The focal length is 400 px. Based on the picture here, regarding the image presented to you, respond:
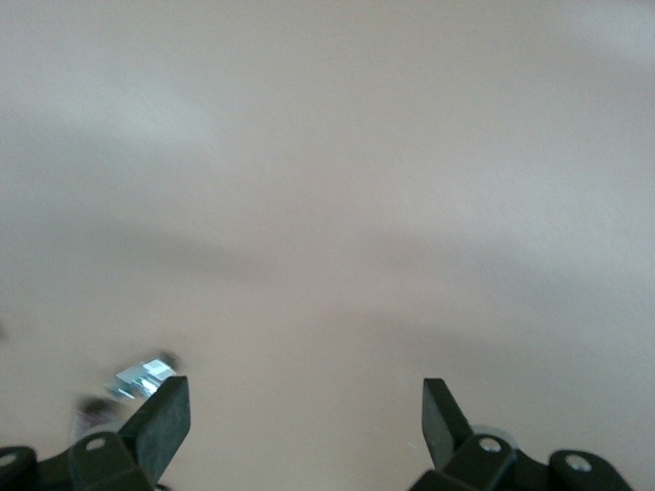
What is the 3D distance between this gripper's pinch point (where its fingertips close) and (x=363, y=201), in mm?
221

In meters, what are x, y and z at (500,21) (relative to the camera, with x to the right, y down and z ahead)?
(0.143, -0.192, 0.331)

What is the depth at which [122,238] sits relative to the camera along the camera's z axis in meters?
0.36

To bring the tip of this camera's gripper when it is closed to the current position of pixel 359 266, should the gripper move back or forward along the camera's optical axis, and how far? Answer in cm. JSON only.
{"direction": "forward", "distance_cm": 19.9}

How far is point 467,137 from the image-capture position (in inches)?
13.63

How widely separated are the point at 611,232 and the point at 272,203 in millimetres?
311

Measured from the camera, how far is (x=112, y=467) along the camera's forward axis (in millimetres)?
92

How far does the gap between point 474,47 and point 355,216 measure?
0.17 meters

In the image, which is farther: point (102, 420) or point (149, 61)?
point (102, 420)

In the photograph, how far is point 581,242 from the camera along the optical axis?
0.36 meters

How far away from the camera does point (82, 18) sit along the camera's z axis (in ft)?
1.07

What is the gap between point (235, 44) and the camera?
1.088 feet

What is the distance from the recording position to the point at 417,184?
13.87 inches

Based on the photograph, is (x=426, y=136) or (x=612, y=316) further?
(x=612, y=316)

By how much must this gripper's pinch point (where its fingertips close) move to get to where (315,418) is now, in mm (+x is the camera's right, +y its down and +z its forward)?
(-4, 103, 223)

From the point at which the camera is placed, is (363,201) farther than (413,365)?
No

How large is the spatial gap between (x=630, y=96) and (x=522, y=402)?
0.972 feet

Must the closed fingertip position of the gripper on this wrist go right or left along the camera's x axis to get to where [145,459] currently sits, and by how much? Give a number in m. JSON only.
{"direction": "left", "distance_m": 0.044}

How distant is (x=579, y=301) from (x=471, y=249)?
11.8 cm

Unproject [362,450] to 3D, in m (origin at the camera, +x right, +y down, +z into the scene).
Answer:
(0.032, 0.200, 0.393)

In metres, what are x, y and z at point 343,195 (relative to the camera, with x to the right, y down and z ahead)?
(0.011, -0.048, 0.353)

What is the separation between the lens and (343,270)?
36.4 cm

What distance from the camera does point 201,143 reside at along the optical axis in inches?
13.54

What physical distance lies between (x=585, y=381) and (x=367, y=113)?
33.2 cm

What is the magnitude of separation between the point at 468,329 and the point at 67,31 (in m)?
0.44
